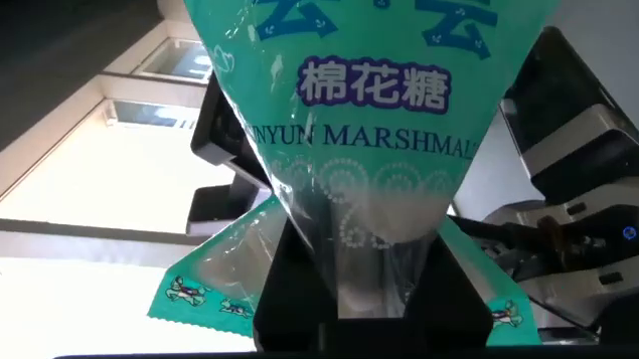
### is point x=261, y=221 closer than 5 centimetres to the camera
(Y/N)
N

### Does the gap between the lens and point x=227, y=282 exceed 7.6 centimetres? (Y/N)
Y

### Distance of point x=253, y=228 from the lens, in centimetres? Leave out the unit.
10.2

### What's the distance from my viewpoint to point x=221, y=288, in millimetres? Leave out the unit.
99

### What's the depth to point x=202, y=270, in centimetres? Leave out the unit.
10.0

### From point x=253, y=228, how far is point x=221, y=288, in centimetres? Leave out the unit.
2.0

